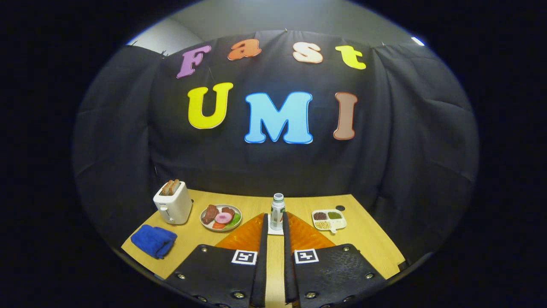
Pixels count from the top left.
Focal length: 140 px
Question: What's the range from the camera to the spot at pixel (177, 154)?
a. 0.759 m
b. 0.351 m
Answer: a

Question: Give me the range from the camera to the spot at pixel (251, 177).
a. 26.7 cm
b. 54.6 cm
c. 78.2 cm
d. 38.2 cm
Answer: c

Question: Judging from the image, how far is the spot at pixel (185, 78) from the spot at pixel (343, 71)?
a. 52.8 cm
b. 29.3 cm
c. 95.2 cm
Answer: c

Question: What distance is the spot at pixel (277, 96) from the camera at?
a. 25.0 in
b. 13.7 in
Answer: a

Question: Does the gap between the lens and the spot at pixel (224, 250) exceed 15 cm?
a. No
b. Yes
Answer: a

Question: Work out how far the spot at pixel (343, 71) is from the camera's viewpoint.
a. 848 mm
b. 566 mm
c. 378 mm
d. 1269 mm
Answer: b

